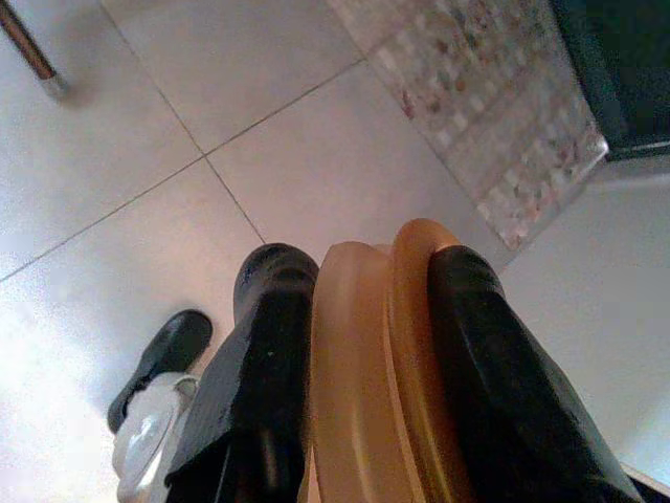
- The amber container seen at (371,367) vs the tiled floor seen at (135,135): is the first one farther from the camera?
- no
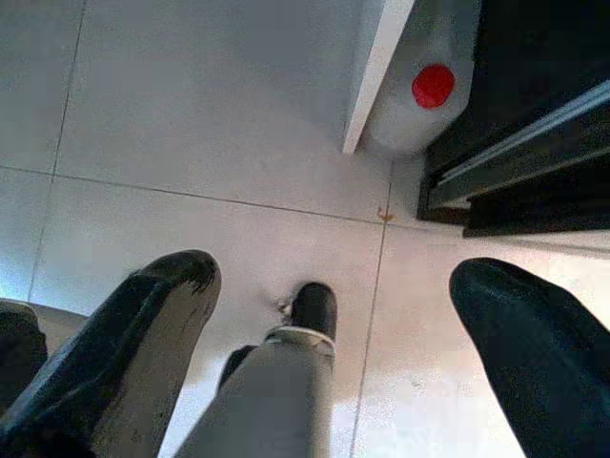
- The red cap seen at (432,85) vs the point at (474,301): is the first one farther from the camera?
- yes
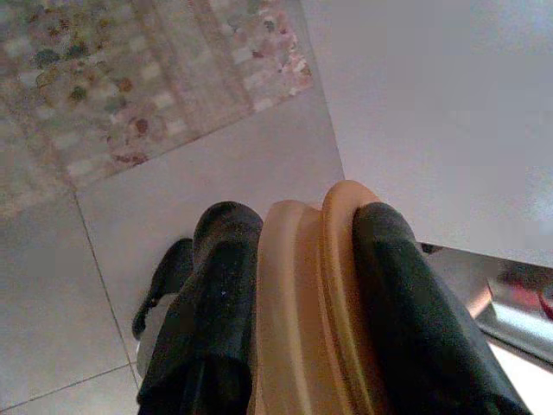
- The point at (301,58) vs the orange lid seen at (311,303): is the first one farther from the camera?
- yes
